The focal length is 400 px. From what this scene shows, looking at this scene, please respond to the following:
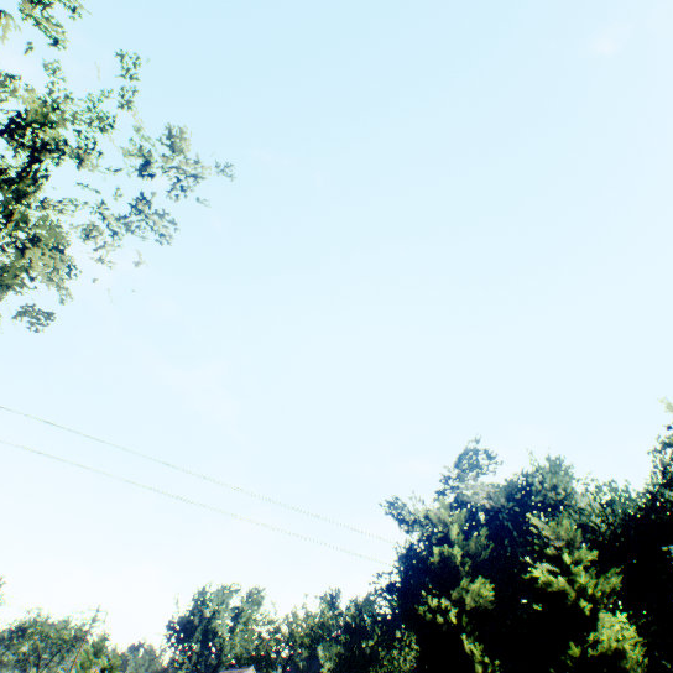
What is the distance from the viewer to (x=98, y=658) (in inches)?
2786

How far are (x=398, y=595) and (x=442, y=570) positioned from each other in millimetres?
5304

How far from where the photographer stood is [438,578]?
501 inches

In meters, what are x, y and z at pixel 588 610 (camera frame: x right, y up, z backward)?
(6.04, -6.54, -9.27)

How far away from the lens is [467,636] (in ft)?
37.1

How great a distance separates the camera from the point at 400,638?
254ft

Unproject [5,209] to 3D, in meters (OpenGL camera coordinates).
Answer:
(-13.34, 5.15, -16.50)

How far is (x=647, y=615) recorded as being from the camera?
1228 cm

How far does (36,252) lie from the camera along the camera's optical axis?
449 inches

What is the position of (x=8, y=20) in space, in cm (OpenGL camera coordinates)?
(-1032, 999, -1284)

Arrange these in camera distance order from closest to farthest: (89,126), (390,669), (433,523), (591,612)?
1. (591,612)
2. (89,126)
3. (433,523)
4. (390,669)

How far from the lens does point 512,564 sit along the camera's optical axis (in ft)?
49.6

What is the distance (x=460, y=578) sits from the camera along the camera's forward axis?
12474 mm

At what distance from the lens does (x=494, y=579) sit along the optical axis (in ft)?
48.0

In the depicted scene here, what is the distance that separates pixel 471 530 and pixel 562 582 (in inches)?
325

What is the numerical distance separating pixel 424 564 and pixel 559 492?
641 centimetres

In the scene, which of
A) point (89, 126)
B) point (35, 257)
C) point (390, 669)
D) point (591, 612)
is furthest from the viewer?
point (390, 669)

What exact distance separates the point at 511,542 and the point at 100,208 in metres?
18.3

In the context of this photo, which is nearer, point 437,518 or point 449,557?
point 449,557

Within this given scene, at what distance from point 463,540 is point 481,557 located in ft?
2.88

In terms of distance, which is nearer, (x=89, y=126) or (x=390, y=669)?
(x=89, y=126)

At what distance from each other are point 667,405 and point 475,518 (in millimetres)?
10262
